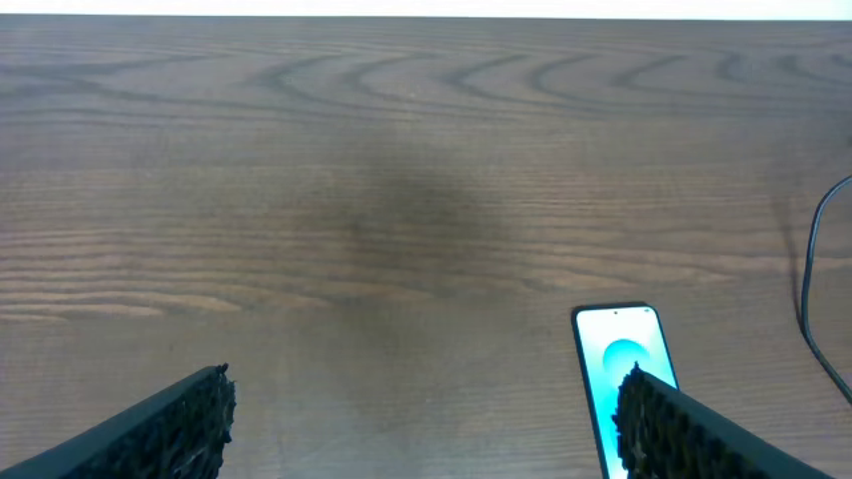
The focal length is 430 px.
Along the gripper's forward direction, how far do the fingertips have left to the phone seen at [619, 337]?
Approximately 21.9 centimeters
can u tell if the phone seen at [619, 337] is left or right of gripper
Right
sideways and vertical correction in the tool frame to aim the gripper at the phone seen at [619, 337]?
Right: 16.1 centimeters, then down: 16.1 centimeters
